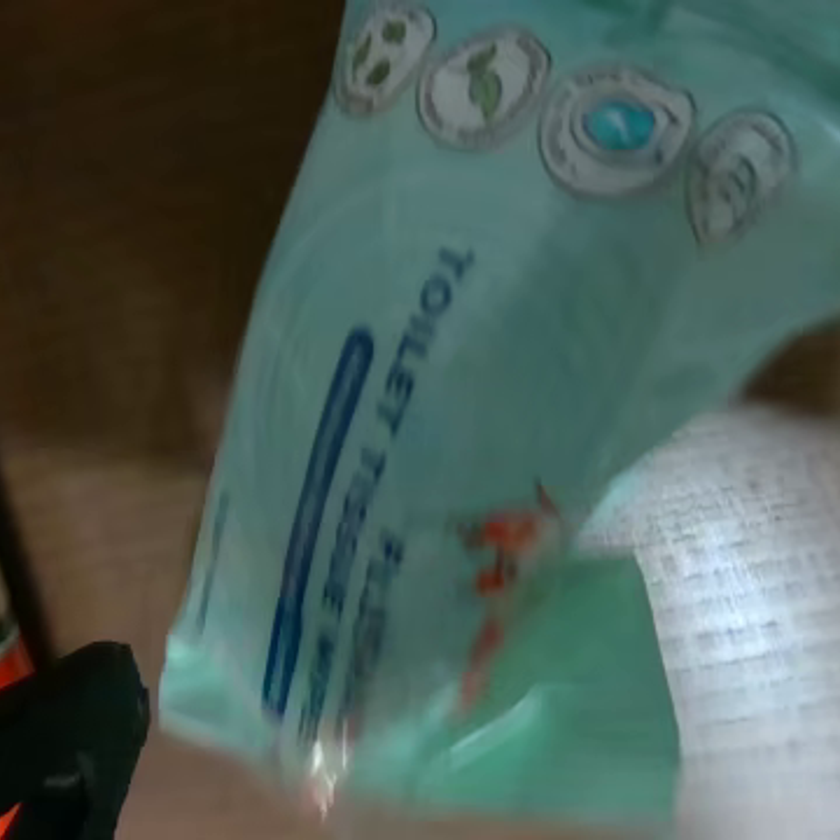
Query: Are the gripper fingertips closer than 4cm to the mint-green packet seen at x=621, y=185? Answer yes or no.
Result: no
